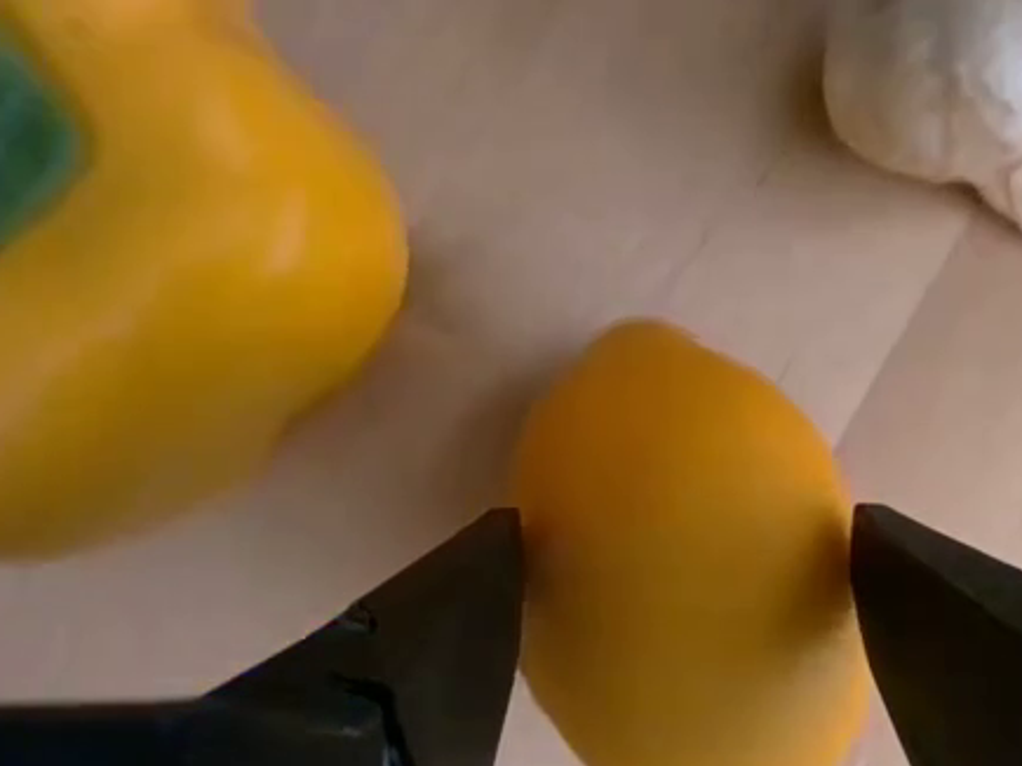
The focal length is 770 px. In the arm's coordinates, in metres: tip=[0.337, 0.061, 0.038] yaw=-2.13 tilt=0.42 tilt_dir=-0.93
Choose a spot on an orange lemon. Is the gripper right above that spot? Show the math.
Orange lemon: at (689, 565)
Where the gripper would land: (681, 554)
Offset right in the image ≈ -0.002 m
Offset up in the image ≈ 0.000 m
Image right, in the arm's axes = (cos(yaw), sin(yaw)) = (cos(-2.13), sin(-2.13)) = (-0.531, -0.848)
Image up, in the arm's axes = (-sin(yaw), cos(yaw)) = (0.848, -0.531)
Move = offset right × image right + offset up × image up = -0.002 × (-0.531, -0.848) + 0.000 × (0.848, -0.531) = (0.001, 0.002) m
New position = tip + move = (0.337, 0.061) + (0.001, 0.002) = (0.338, 0.063) m
Distance to move = √(0.001² + 0.002²) = 0.002 m
Lined up (within 0.02 m)? 0.002 < 0.02, so yes
